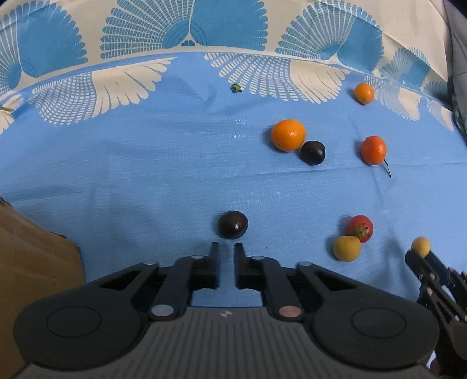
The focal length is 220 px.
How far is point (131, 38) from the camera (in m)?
0.240
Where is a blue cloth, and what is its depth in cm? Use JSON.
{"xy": [146, 175], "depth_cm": 19.8}
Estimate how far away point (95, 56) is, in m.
0.239
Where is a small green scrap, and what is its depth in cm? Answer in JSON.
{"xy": [235, 87], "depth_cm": 26.1}
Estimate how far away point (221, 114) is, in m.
0.239
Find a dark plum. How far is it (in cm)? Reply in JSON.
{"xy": [233, 224], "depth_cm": 17.4}
